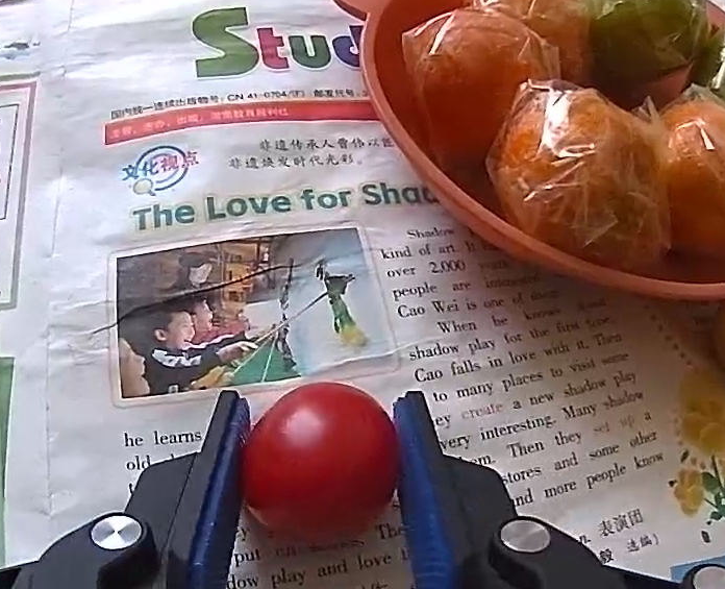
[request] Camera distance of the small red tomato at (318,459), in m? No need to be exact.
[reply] around 0.10 metres
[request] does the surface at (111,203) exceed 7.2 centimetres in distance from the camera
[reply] yes
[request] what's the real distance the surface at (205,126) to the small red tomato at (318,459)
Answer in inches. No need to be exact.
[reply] around 4 inches
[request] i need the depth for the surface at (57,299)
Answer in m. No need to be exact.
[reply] around 0.14 metres
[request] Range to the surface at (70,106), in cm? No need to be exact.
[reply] around 16 centimetres
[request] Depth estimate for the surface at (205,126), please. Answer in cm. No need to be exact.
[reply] around 16 centimetres
